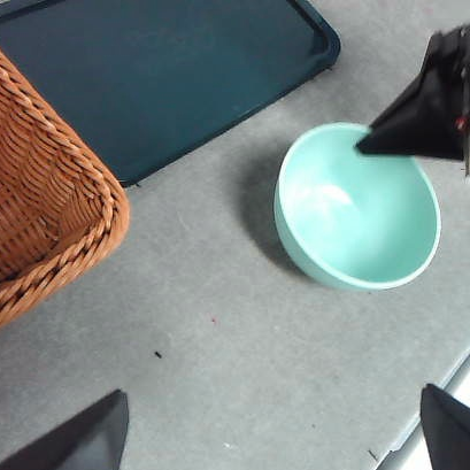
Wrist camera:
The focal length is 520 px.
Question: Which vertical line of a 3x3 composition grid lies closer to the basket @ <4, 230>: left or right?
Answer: left

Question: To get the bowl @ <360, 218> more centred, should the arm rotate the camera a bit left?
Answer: no

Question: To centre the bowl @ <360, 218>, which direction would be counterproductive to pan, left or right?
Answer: left

